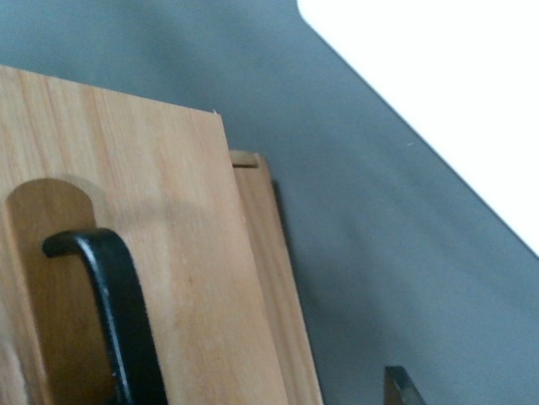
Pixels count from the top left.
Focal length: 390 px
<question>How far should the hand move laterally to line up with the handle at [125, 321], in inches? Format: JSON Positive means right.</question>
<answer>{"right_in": -1.5}</answer>
